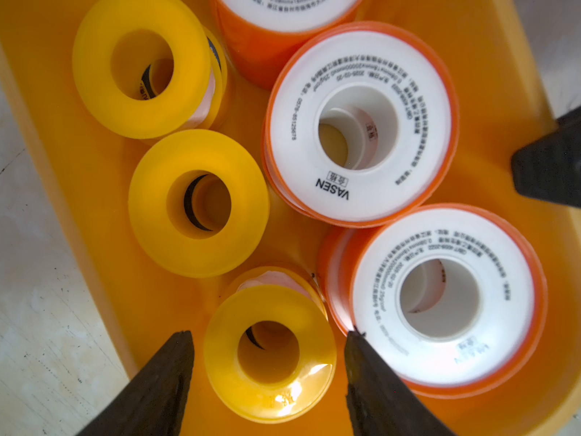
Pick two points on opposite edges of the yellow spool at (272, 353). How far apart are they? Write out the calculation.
Physical span ≈ 5.4 cm
Endpoints: (204, 366), (334, 342)
Span in the image = √((334 - 204)² + (366 - 342)²) = 132 px
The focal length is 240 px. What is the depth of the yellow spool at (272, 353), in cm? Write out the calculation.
Distance from the camera = focal length · physical span / span in the image = 240 · 5.4 / 132 = 9.8 cm
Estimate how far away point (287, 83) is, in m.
0.093
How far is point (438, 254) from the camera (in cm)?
9.2
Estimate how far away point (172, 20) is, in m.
0.098
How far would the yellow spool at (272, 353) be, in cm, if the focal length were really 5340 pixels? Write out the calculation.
Distance from the camera = focal length · physical span / span in the image = 5340 · 5.4 / 132 = 218.5 cm
